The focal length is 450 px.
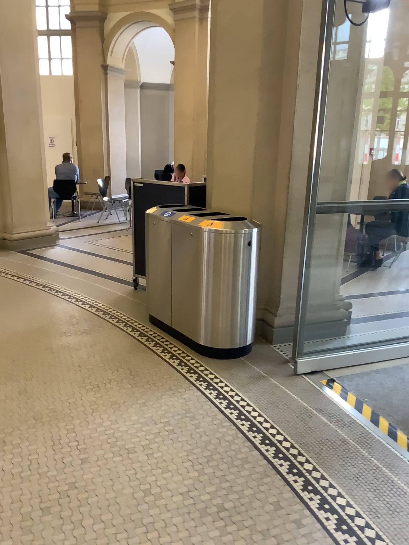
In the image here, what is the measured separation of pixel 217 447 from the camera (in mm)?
2373

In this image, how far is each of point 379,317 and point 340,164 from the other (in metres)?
1.57

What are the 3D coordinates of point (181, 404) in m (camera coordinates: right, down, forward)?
(-0.15, 0.81, 2.76)

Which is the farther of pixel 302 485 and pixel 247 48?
pixel 247 48

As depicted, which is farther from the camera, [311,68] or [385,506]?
[311,68]

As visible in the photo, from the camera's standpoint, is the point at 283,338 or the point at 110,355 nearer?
the point at 110,355

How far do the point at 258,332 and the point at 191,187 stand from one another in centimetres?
145

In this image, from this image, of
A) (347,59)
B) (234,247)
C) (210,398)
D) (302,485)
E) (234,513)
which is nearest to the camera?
(234,513)

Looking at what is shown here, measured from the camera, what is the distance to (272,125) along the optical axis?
3453 millimetres

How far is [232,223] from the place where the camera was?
318cm

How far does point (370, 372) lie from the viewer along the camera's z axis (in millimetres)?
3207

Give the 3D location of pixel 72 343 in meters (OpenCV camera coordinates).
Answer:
(-1.05, 0.57, 3.58)

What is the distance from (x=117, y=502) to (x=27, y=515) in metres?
0.37

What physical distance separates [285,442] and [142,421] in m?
0.80

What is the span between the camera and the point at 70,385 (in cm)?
294

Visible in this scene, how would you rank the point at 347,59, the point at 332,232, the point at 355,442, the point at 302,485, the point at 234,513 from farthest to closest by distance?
the point at 332,232 > the point at 347,59 > the point at 355,442 > the point at 302,485 > the point at 234,513

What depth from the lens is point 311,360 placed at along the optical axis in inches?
132

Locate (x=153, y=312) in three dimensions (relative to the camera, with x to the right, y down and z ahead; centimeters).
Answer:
(-46, 37, 397)

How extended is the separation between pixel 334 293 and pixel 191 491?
7.91ft

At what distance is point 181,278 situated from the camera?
3439 mm

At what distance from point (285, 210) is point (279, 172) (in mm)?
300

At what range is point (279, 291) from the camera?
3637 millimetres

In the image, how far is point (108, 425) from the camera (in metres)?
2.53
